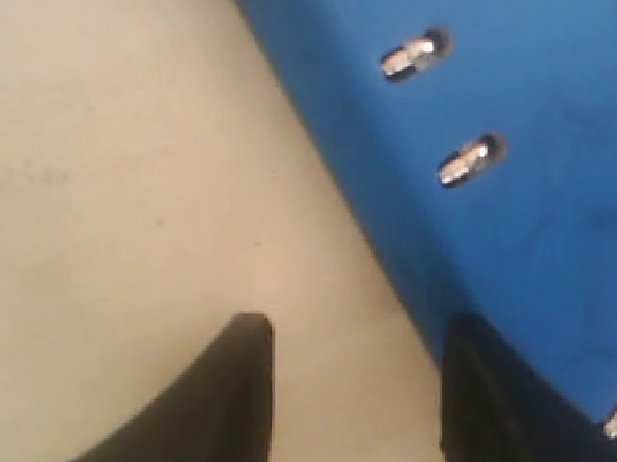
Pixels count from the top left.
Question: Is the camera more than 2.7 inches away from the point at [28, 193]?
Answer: yes

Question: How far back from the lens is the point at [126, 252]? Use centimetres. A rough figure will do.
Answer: It's about 13 centimetres away.

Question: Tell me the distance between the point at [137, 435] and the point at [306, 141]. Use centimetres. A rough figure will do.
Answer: Estimated: 7 centimetres.

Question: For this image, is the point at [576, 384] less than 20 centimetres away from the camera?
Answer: yes

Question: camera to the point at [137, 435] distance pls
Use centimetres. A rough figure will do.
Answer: 8 centimetres or so.

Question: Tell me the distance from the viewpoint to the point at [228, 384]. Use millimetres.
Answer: The point at [228, 384] sits about 95 millimetres away.

